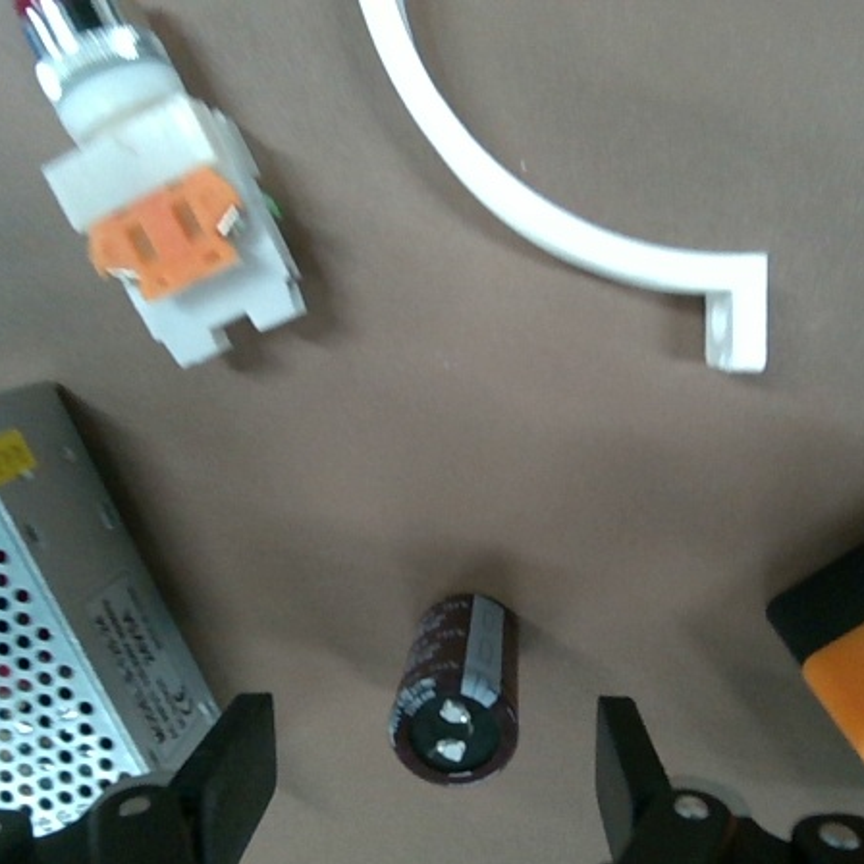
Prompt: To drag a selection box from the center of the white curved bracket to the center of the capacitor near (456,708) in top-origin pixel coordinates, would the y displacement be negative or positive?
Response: Positive.

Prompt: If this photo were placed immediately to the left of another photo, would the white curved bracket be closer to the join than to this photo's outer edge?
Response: Yes.

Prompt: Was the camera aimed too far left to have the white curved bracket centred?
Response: Yes.

